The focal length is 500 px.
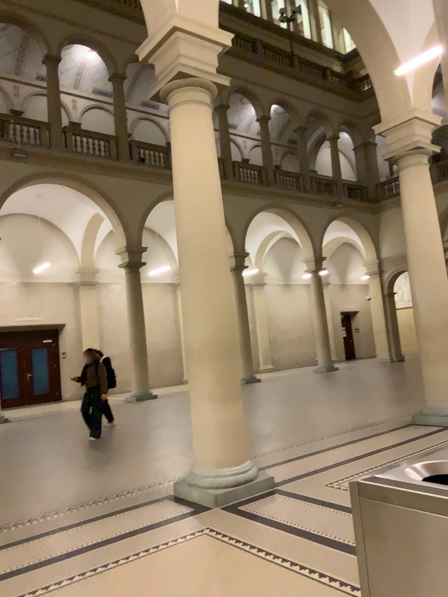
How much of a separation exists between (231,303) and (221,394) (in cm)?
89

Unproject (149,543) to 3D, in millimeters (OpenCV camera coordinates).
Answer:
(-545, 1861, 3680)

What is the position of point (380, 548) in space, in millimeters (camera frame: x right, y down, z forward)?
(437, 711, 1381)

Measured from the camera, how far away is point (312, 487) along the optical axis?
4.62 meters

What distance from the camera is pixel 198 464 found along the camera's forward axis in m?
4.93

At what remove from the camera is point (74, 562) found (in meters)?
3.47

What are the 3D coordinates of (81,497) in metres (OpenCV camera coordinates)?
(-1.36, 1.97, 4.78)

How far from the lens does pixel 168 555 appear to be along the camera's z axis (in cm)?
345

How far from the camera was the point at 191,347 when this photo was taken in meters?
4.86

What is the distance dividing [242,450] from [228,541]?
51.6 inches

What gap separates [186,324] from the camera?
4.89 metres

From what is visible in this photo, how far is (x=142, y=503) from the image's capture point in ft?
14.9

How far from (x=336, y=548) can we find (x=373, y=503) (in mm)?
2259

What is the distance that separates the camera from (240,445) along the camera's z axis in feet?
15.9

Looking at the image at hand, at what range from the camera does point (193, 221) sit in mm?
4941
